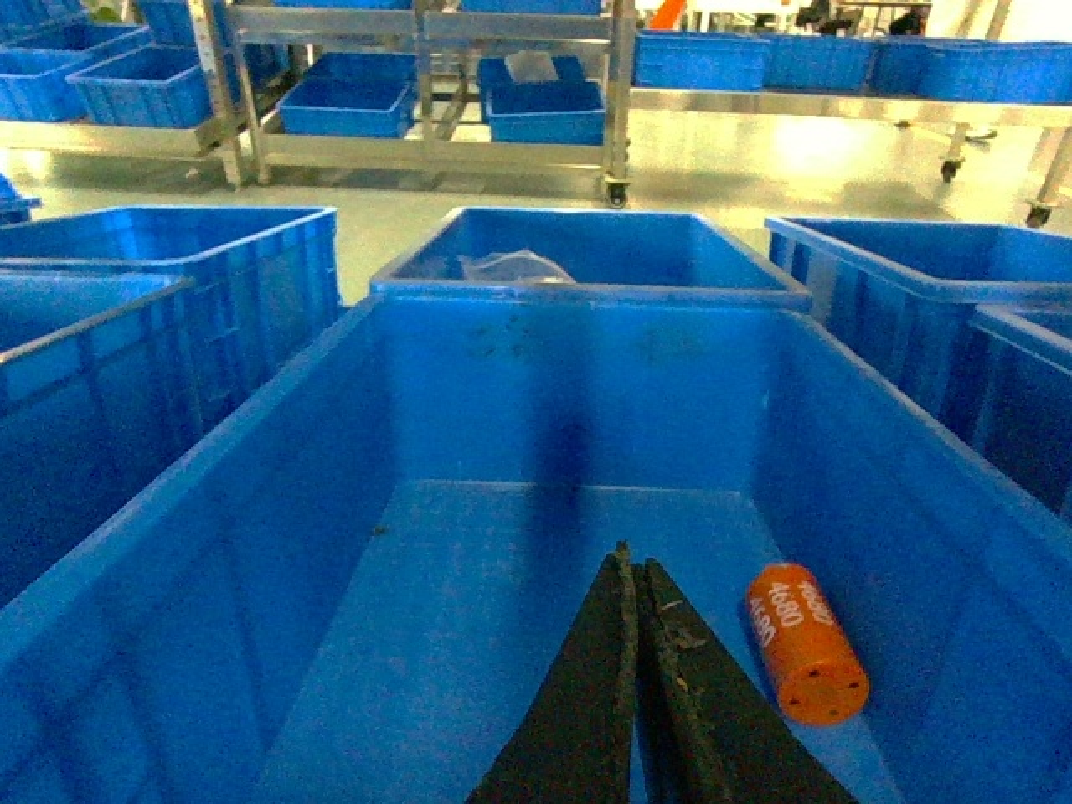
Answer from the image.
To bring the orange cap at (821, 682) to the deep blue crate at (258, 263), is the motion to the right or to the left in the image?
left
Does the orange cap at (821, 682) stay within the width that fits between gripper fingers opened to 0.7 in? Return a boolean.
false
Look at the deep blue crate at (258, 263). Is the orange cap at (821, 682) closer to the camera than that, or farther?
closer
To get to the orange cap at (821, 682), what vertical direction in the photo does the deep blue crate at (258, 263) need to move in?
down
